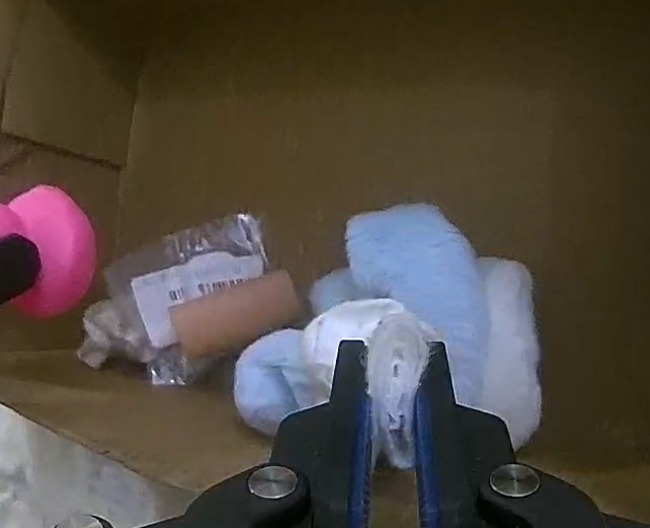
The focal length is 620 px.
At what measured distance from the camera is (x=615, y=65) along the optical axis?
0.196 metres

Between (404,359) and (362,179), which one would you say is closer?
(404,359)

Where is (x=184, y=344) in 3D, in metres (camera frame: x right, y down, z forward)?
(-0.055, 0.031, 0.237)

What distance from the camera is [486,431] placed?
0.299ft

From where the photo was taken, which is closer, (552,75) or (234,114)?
(552,75)

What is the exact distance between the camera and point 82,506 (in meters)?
0.279

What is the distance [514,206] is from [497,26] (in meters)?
0.071

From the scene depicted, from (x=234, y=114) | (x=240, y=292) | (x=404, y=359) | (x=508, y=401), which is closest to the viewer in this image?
(x=404, y=359)

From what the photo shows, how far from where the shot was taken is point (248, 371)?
190mm

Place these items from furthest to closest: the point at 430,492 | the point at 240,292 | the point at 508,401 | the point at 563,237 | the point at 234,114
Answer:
the point at 234,114 → the point at 240,292 → the point at 563,237 → the point at 508,401 → the point at 430,492

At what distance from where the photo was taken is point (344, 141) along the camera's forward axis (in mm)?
248

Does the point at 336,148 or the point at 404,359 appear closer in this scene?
the point at 404,359

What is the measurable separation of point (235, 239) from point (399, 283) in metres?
0.102

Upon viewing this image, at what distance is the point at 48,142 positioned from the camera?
26.8 cm

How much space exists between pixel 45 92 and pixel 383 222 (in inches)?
6.94

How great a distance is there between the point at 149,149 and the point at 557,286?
0.207 metres

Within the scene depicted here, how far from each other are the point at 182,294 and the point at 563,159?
6.07 inches

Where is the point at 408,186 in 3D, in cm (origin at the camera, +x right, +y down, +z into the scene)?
(3.1, -2.9, 23.3)

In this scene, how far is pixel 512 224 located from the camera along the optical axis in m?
0.212

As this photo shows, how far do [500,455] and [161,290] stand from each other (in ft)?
0.602

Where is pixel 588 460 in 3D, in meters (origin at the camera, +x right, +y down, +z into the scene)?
(0.086, 0.068, 0.188)

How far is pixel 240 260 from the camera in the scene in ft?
0.844

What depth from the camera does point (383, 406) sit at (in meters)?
0.111
